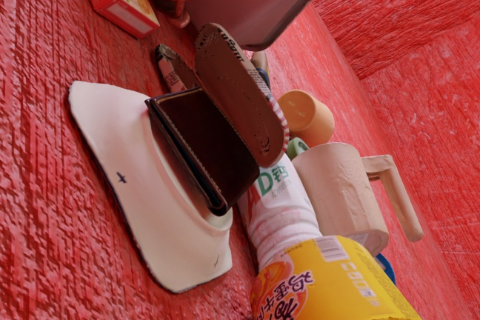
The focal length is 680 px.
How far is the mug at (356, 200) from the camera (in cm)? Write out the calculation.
Opposite edges: (328, 142), (375, 255)
Physical size ≈ 12.5 cm
Apparent size = sqrt((375 - 328)^2 + (255 - 142)^2) = 122 px
Distance = focal length * physical size / apparent size = 680 * 12.5 / 122 = 69.7 cm
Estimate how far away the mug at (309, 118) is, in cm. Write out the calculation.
Opposite edges: (278, 98), (332, 135)
Physical size ≈ 9.5 cm
Apparent size = sqrt((332 - 278)^2 + (135 - 98)^2) = 65 px
Distance = focal length * physical size / apparent size = 680 * 9.5 / 65 = 99.4 cm
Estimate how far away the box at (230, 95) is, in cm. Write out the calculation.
Opposite edges: (196, 38), (284, 152)
Physical size ≈ 13.6 cm
Apparent size = sqrt((284 - 196)^2 + (152 - 38)^2) = 144 px
Distance = focal length * physical size / apparent size = 680 * 13.6 / 144 = 64.2 cm
